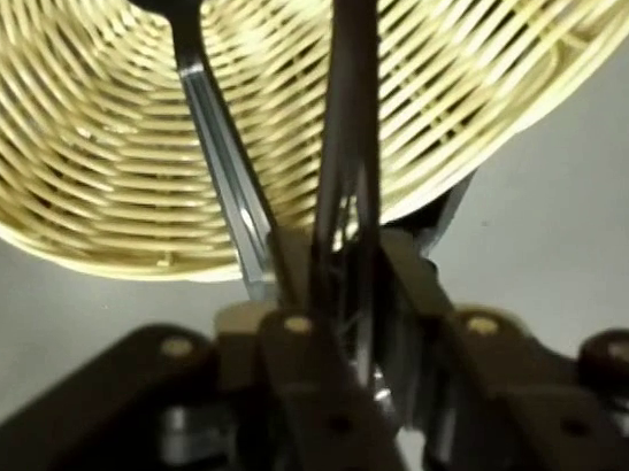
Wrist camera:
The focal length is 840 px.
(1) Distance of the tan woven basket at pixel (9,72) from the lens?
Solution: ~0.237 m
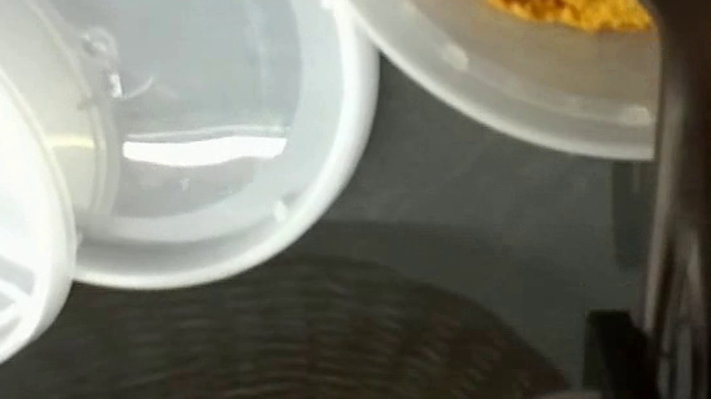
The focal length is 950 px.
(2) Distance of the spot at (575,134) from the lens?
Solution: ~0.167 m
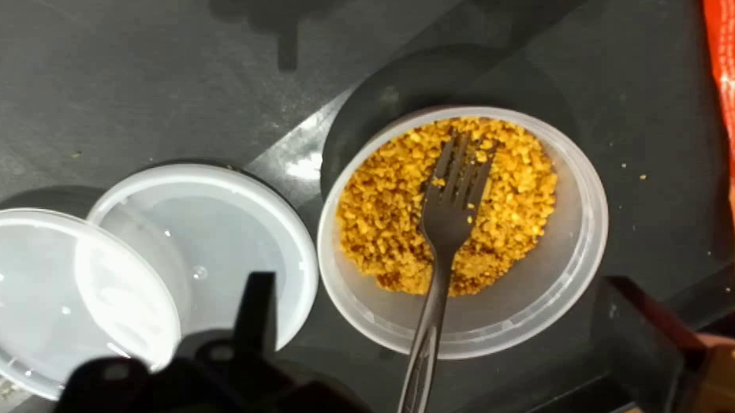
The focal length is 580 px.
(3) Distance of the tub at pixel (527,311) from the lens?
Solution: ~0.268 m
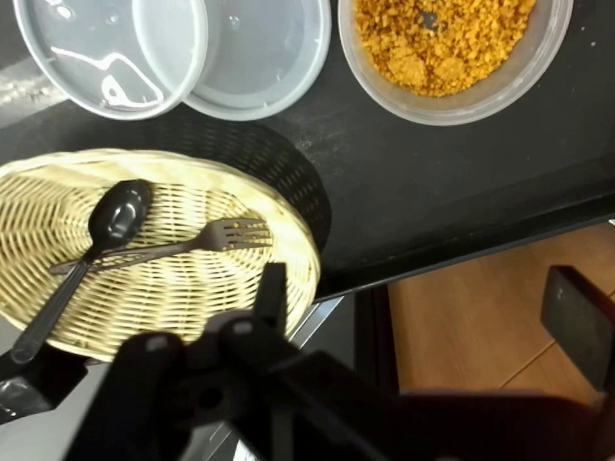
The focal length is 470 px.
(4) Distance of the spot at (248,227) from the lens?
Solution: ~0.346 m
